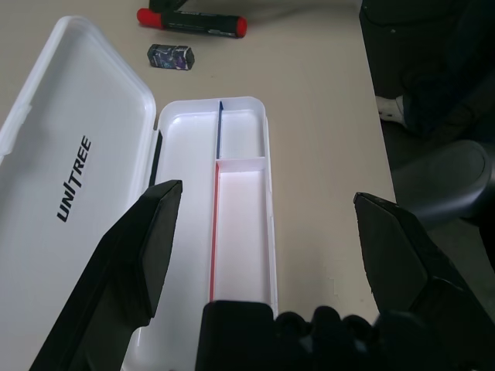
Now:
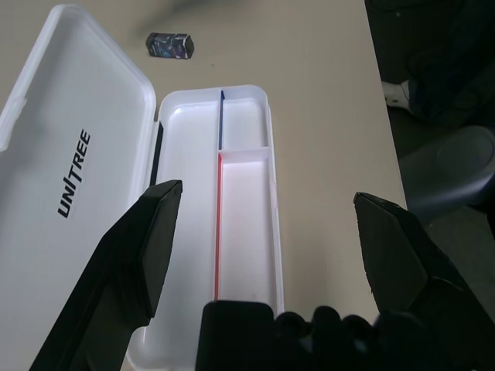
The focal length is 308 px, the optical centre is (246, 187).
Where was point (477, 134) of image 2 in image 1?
[468, 149]
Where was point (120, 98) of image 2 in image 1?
[121, 107]
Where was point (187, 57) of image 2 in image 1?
[187, 68]
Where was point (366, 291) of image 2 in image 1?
[359, 299]
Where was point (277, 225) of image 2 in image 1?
[272, 233]
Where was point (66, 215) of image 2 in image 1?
[64, 219]
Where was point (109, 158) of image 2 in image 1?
[109, 164]
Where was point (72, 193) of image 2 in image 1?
[71, 198]
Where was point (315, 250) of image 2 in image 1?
[310, 258]
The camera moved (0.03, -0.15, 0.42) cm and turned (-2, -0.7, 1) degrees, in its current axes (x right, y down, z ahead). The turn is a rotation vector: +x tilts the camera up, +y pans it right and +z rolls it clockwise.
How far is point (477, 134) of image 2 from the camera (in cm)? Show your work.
Same point in image 1: (468, 149)
Lens distortion: small
With the camera's turn undone = (468, 149) rotated by (2, 0.7, -1) degrees = (474, 134)
Shift in x = 474 - 477 = -3 px, too small to triangulate
Depth ≈ 33.8 cm
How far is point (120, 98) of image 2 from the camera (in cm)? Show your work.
Same point in image 1: (121, 107)
Lens distortion: small
With the camera's turn undone = (121, 107) rotated by (2, 0.7, -1) degrees = (123, 98)
Shift in x = 123 - 120 = 3 px, too small to triangulate
Depth ≈ 21.3 cm
